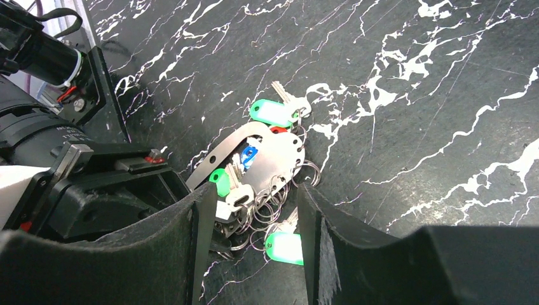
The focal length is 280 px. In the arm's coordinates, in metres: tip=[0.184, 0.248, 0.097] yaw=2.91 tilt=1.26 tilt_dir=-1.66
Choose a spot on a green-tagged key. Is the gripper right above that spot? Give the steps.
Green-tagged key: at (268, 111)
Going straight down, the gripper lands at: (302, 209)
Error right in the image: about -0.026 m
Error up in the image: about 0.092 m
Image right, in the arm's axes = (cos(yaw), sin(yaw)) = (cos(2.91), sin(2.91)) = (-0.973, 0.230)
Image up, in the arm's axes = (-sin(yaw), cos(yaw)) = (-0.230, -0.973)
Move = error right * image right + error up * image up = -0.026 * (-0.973, 0.230) + 0.092 * (-0.230, -0.973) = (0.004, -0.095) m
Target = tip + move = (0.184, 0.248) + (0.004, -0.095) = (0.188, 0.153) m
Length of the move = sqrt(0.004^2 + (-0.095)^2) = 0.095 m
Lined up (within 0.02 m)? 0.095 >= 0.02, so no
